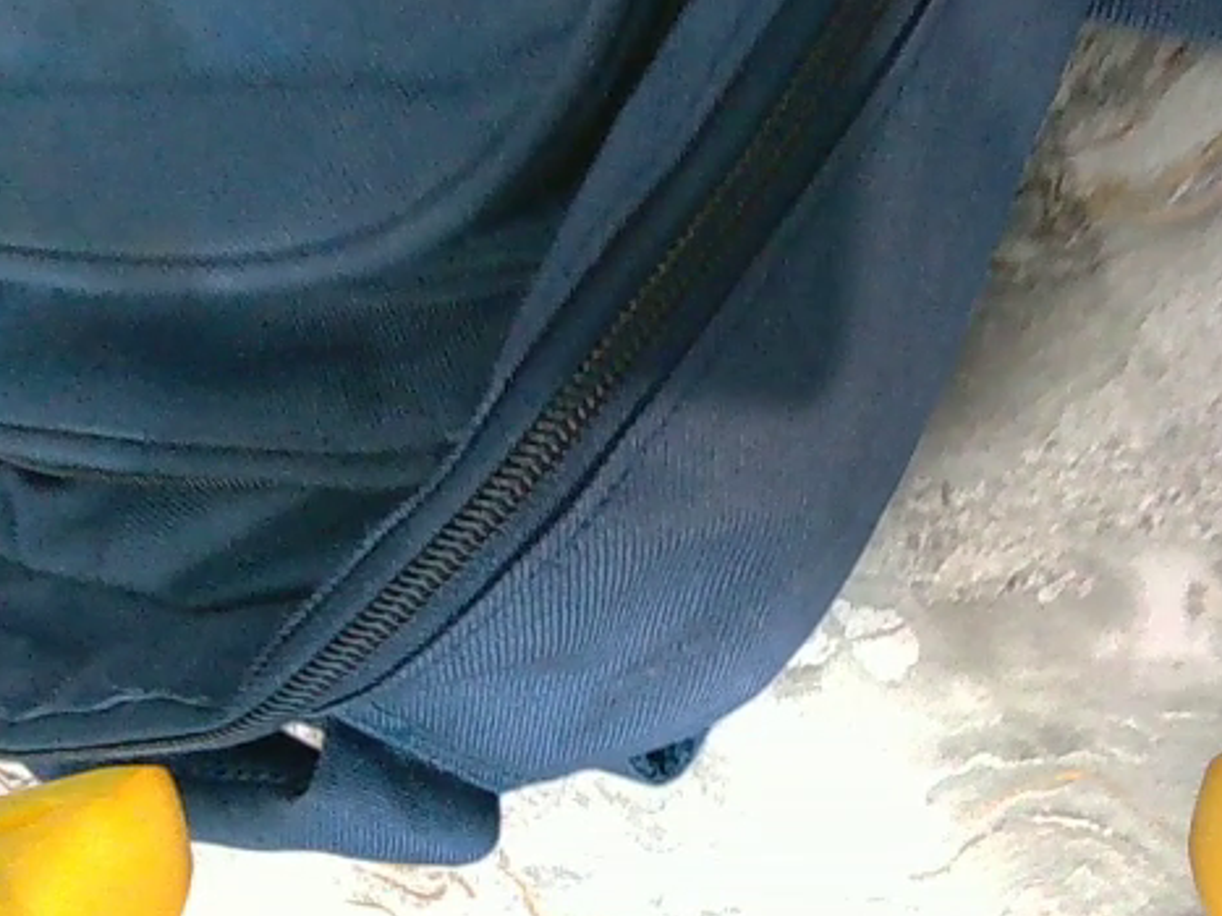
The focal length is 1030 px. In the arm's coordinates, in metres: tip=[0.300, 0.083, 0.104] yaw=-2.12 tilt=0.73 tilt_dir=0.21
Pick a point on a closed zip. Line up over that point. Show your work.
Closed zip: at (626, 359)
Going straight down, the gripper lands at: (969, 665)
Error right in the image ≈ -0.013 m
Error up in the image ≈ 0.044 m
Image right, in the arm's axes = (cos(yaw), sin(yaw)) = (cos(-2.12), sin(-2.12)) = (-0.522, -0.853)
Image up, in the arm's axes = (-sin(yaw), cos(yaw)) = (0.853, -0.522)
Move = error right × image right + error up × image up = -0.013 × (-0.522, -0.853) + 0.044 × (0.853, -0.522) = (0.044, -0.012) m
Goal = tip + move = (0.300, 0.083) + (0.044, -0.012) = (0.344, 0.071) m
Length of the move = √(0.044² + (-0.012)²) = 0.046 m
Lined up already (within 0.02 m)? 0.046 ≥ 0.02, so no
